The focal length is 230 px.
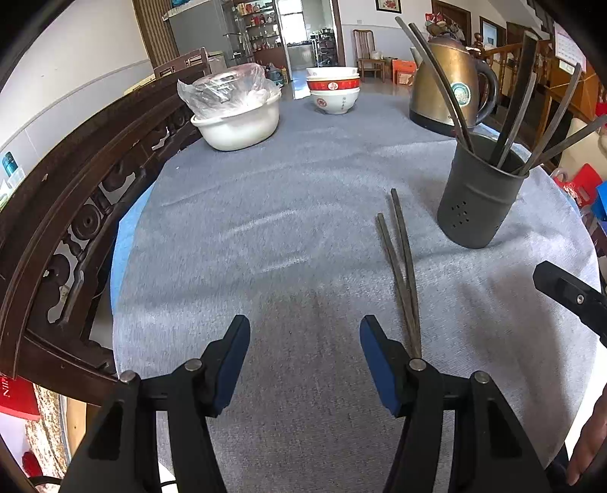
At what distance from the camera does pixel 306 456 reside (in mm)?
121

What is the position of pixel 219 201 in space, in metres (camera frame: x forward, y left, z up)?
(0.304, 0.117, 0.083)

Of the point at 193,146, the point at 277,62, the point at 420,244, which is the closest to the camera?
the point at 420,244

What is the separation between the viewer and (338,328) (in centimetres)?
18.0

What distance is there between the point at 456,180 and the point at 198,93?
40.5 cm

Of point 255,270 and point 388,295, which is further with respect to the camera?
point 255,270

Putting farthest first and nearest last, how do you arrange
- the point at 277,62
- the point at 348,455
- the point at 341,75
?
the point at 277,62
the point at 341,75
the point at 348,455

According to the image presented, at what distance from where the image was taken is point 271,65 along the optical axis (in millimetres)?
2908

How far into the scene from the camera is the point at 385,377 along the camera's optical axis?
79mm

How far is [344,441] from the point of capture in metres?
0.125

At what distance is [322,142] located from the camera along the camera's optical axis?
0.367m

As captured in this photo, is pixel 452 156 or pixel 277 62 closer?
pixel 452 156

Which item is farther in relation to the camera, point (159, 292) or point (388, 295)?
point (159, 292)

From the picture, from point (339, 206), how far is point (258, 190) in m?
0.114

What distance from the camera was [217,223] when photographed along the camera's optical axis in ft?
0.902

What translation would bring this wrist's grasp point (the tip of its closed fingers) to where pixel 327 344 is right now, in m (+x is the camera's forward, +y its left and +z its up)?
(0.043, -0.019, -0.030)

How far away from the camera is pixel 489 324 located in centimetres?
15.5

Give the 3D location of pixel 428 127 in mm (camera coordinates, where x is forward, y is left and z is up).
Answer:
(372, -259, 274)

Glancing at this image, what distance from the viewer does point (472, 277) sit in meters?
0.184

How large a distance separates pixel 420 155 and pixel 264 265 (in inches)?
11.85

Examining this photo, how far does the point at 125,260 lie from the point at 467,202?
0.422 m

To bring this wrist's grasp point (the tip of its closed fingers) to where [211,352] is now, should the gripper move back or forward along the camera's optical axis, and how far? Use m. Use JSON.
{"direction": "back", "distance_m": 0.045}

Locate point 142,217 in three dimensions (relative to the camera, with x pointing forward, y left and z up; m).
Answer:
(0.313, 0.265, 0.071)

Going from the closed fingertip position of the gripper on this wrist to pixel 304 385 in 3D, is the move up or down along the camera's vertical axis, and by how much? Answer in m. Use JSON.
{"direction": "down", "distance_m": 0.058}

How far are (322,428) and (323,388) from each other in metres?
0.031

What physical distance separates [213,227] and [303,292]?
0.148m

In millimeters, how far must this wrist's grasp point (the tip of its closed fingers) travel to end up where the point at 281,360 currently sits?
60
